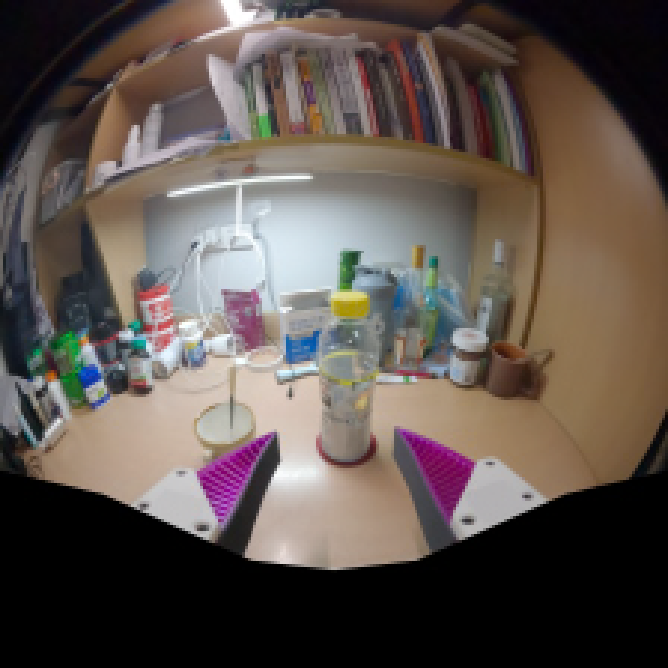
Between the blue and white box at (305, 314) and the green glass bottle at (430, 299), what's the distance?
The Euclidean distance from the blue and white box at (305, 314) to the green glass bottle at (430, 299) measures 293 mm.
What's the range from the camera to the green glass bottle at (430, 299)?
The camera sees the green glass bottle at (430, 299) at a depth of 580 mm.
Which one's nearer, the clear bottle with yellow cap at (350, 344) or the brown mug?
Comparing the clear bottle with yellow cap at (350, 344) and the brown mug, the smaller distance from the camera belongs to the clear bottle with yellow cap.
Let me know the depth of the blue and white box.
The image puts the blue and white box at a depth of 582 mm.
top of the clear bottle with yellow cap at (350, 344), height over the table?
Measured up from the table, the highest point of the clear bottle with yellow cap at (350, 344) is at 240 mm.
